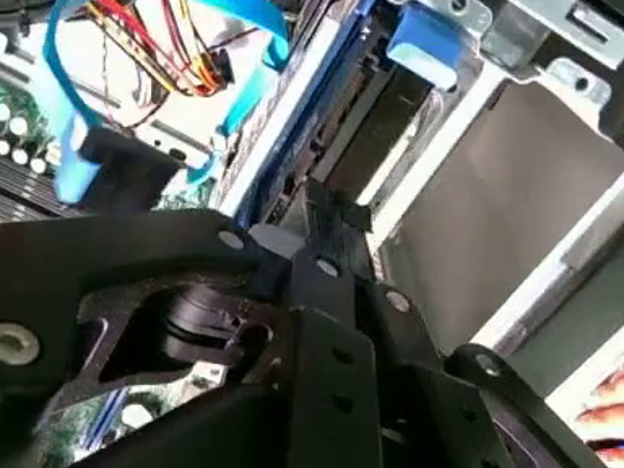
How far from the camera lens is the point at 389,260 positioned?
0.317m

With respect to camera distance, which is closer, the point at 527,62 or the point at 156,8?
the point at 527,62

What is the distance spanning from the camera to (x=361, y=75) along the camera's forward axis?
6.30 inches

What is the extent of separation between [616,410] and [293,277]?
35.2cm

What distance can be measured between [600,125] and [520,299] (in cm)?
4.8

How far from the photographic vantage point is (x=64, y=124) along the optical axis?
10.7cm

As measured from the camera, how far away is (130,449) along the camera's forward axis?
0.069 meters

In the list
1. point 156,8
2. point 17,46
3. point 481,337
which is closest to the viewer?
point 481,337

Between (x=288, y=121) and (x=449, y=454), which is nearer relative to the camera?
(x=449, y=454)

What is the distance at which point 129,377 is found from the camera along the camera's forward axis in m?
0.104

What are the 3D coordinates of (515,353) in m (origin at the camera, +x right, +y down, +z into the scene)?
(0.055, 0.033, 0.176)

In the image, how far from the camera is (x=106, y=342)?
0.315 feet

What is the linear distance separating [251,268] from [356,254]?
0.038 metres

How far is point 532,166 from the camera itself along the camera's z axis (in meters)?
0.240

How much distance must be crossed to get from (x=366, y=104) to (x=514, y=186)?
0.107 m

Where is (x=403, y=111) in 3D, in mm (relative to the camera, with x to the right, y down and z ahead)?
(23, -30, 162)

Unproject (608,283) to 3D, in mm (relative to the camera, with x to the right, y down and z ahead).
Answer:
(75, 13, 165)

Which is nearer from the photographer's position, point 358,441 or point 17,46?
point 358,441

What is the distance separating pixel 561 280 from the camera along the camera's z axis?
0.169 metres

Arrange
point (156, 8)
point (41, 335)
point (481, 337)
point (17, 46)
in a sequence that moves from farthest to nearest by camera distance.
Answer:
point (17, 46) > point (156, 8) > point (481, 337) > point (41, 335)

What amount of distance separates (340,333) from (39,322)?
44 mm

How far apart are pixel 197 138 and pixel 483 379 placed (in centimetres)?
23.1

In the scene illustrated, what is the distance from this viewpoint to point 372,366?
94 mm
